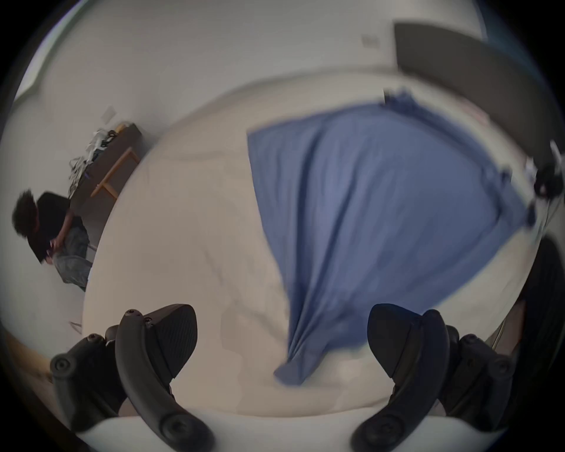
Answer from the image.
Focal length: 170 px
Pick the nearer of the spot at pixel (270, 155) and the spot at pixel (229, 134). the spot at pixel (270, 155)
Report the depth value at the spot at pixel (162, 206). 35.6 cm
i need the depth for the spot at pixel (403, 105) 33.4 cm
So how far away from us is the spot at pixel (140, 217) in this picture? 36.9 cm
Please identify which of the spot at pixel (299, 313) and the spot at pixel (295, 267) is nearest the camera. the spot at pixel (299, 313)
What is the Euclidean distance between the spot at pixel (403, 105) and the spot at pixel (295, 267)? 56.6 cm
